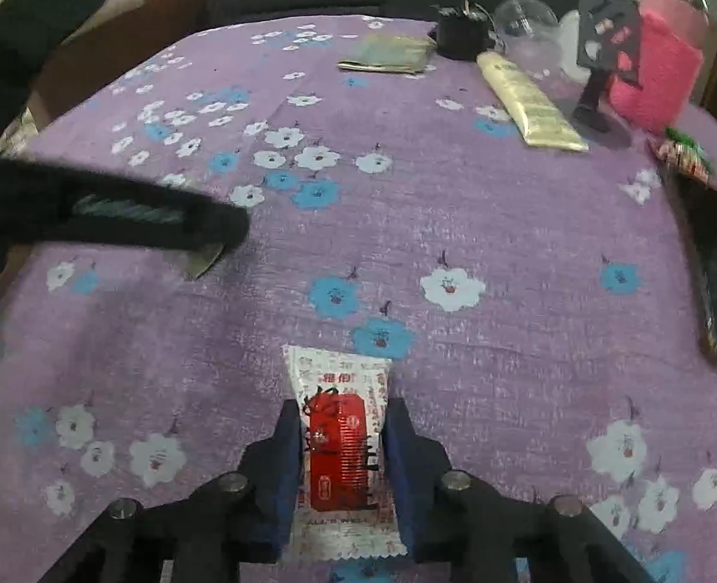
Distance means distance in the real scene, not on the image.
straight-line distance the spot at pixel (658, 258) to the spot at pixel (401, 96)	22.0 centimetres
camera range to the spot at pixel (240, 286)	16.3 centimetres
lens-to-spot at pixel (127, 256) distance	18.1 centimetres
